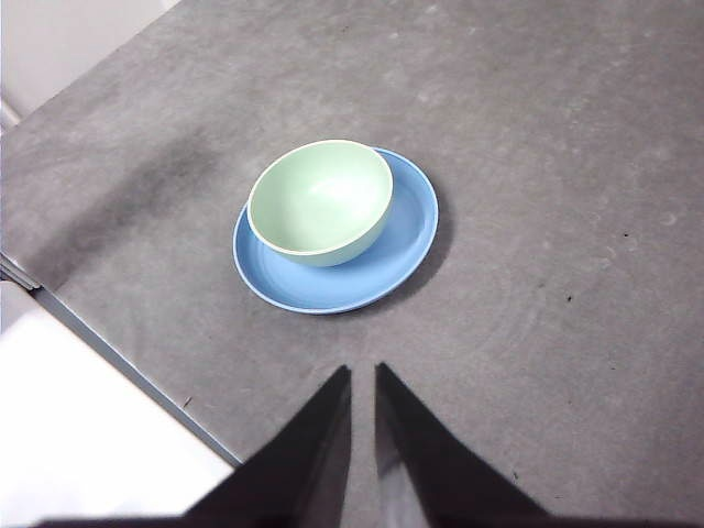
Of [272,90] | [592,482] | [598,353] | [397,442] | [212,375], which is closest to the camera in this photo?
[397,442]

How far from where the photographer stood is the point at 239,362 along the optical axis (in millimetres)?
434

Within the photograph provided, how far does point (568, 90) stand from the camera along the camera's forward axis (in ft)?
1.768

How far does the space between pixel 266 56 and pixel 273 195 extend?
1.025 feet

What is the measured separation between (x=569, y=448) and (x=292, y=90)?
20.10 inches

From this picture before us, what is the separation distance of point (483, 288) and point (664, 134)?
0.801 ft

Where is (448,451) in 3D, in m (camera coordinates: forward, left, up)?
(0.082, -0.014, -0.031)

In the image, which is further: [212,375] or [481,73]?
[481,73]

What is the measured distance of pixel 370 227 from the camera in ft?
1.356

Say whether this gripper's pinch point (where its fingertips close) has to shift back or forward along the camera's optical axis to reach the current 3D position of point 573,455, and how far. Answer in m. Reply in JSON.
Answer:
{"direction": "forward", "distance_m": 0.219}

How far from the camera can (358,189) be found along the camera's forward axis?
0.483 m

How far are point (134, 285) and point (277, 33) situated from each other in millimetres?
427

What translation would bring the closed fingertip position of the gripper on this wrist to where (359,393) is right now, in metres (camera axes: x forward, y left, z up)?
(0.274, 0.002, -0.075)

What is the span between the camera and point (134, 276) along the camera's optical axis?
0.513 m

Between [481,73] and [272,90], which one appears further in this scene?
[272,90]

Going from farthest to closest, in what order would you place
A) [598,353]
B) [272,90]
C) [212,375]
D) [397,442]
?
[272,90] > [212,375] > [598,353] > [397,442]

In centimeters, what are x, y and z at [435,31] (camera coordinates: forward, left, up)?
(64.8, -9.6, 30.1)

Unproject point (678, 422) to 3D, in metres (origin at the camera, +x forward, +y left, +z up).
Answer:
(0.342, -0.218, -0.110)

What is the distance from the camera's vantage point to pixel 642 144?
479 mm

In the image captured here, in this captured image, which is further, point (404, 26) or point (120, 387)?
point (404, 26)

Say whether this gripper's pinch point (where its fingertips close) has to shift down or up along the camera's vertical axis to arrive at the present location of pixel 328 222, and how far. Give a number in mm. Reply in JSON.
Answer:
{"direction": "up", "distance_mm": 69}

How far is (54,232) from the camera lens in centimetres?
57.3

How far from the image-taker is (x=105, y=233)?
55.6 cm

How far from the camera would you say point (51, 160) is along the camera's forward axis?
2.140 ft

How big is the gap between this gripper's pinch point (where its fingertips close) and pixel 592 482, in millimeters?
284

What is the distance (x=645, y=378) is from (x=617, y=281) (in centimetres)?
8.3

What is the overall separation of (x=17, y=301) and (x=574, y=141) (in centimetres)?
59.9
